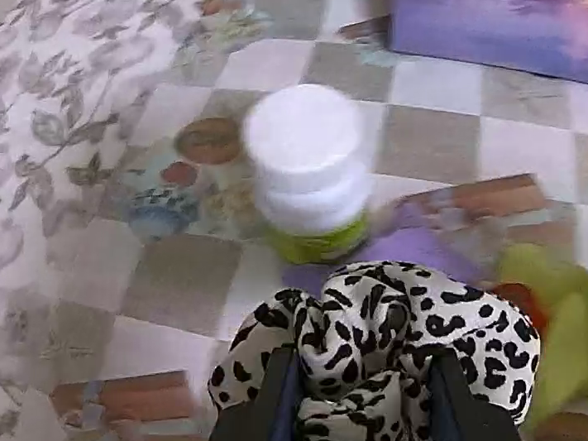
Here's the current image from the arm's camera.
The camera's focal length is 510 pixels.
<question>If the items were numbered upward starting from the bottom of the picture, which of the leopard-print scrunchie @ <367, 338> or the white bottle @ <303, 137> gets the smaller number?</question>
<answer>the leopard-print scrunchie</answer>
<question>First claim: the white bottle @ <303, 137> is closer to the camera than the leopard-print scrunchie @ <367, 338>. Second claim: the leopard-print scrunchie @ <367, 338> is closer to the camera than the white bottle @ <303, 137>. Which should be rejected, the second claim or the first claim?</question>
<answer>the first claim</answer>
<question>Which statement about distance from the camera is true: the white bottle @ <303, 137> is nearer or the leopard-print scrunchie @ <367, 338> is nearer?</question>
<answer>the leopard-print scrunchie is nearer</answer>
